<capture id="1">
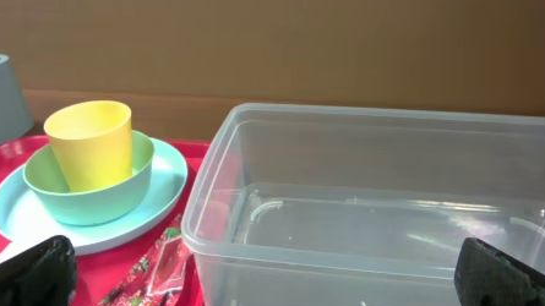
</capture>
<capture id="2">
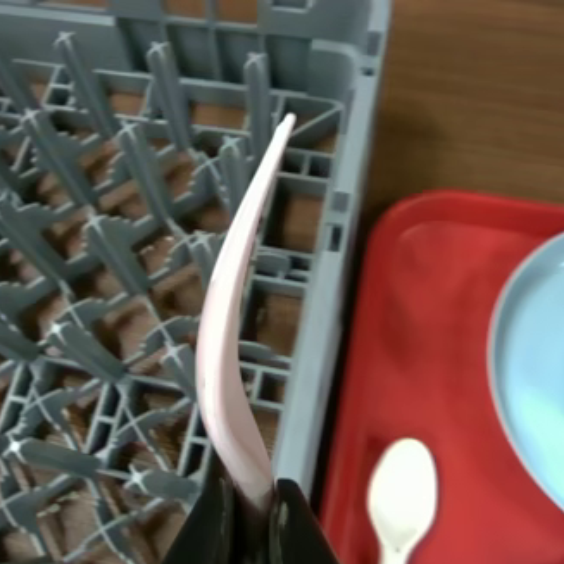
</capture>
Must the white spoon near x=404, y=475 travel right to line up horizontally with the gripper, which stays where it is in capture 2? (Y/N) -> N.
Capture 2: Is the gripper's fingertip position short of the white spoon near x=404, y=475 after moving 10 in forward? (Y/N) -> N.
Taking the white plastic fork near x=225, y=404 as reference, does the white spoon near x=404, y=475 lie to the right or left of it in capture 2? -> Right.
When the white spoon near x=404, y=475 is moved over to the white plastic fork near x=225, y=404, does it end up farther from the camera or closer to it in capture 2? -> Closer.
